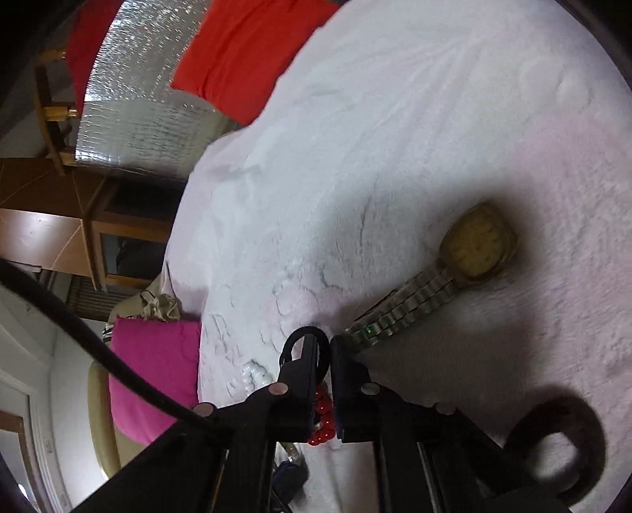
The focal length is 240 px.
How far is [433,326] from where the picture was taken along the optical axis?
0.276 feet

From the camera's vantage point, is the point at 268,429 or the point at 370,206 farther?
the point at 370,206

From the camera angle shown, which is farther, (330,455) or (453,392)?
(330,455)

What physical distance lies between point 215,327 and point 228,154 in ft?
0.951

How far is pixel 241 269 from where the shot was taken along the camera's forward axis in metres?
0.266

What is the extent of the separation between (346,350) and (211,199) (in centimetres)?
37.6

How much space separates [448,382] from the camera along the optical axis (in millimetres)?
75

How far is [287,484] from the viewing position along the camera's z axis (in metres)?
0.127

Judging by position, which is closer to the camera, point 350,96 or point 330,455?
point 330,455

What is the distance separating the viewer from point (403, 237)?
99mm

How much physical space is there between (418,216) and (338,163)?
2.95 inches

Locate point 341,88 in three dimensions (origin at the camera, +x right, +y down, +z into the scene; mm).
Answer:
(18, -154, 153)

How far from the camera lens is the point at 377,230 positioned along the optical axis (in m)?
0.111

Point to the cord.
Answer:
(306, 331)

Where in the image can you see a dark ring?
(593, 446)

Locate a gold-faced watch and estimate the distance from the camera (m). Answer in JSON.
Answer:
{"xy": [478, 245], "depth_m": 0.066}

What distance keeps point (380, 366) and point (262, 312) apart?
128 millimetres

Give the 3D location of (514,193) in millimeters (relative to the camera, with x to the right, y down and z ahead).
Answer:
(68, -29, 60)

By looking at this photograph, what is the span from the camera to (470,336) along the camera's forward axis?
72 mm

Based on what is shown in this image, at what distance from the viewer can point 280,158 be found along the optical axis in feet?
0.726
